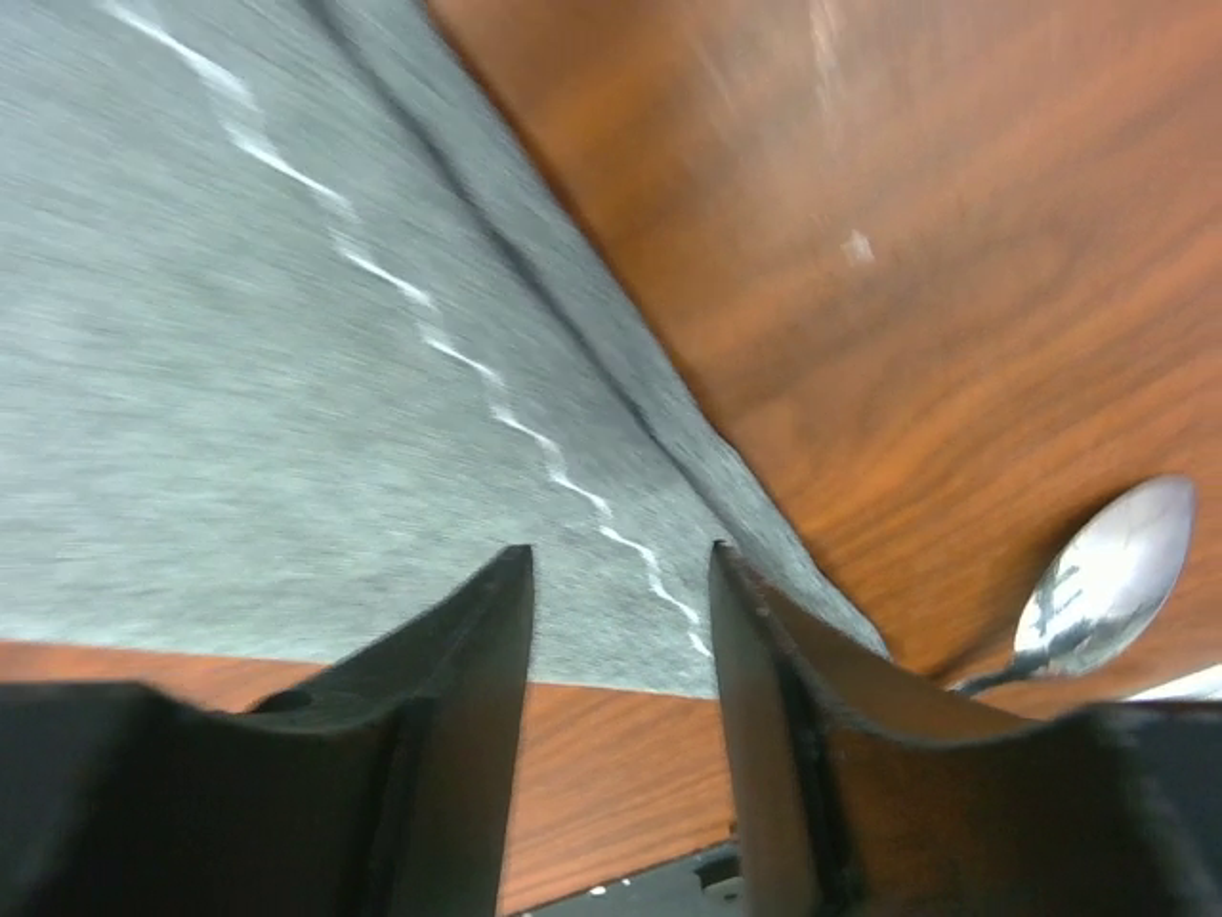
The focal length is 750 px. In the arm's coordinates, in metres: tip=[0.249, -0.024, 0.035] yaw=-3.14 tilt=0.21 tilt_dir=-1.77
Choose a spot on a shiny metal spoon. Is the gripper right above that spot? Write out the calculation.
Shiny metal spoon: pixel (1104, 587)
Spot straight below the gripper: (615, 481)
Gap right in the picture ~ 0.126 m
Gap up in the picture ~ -0.036 m
Picture right, in the arm's axes = (cos(yaw), sin(yaw)) = (cos(-3.14), sin(-3.14)) = (-1.000, -0.002)
Picture up, in the arm's axes = (-sin(yaw), cos(yaw)) = (0.002, -1.000)
Move = gap right * picture right + gap up * picture up = 0.126 * (-1.000, -0.002) + (-0.036) * (0.002, -1.000) = (-0.126, 0.036) m
Goal = tip + move = (0.249, -0.024) + (-0.126, 0.036) = (0.123, 0.012) m
Length of the move = sqrt((-0.126)**2 + 0.036**2) = 0.131 m
Lined up (within 0.02 m)? 0.131 >= 0.02, so no
